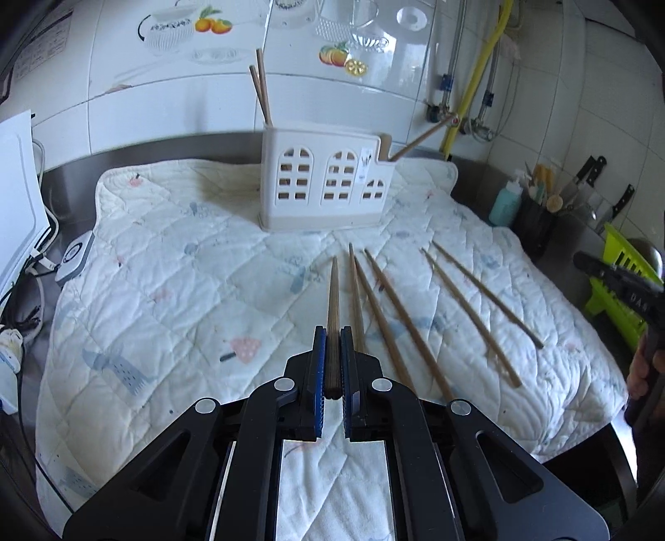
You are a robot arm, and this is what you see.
Of the spot at pixel x=344, y=259 and the spot at pixel x=465, y=182, the one in front from the camera's view is the spot at pixel x=344, y=259.
The spot at pixel x=258, y=219 and the spot at pixel x=344, y=259 are 5.7 inches apart.
In camera coordinates, the spot at pixel x=450, y=331 has a depth of 9.7 inches.
The spot at pixel x=460, y=154 lies at roughly 22.7 inches from the camera.
The distance from the camera to the spot at pixel x=258, y=219 is 14.1 inches.
Ranking the spot at pixel x=217, y=303 and the spot at pixel x=281, y=192 by depth, the farther comes out as the spot at pixel x=281, y=192.
Going straight from the spot at pixel x=465, y=182 to the spot at pixel x=450, y=331 covers 21.5 inches.
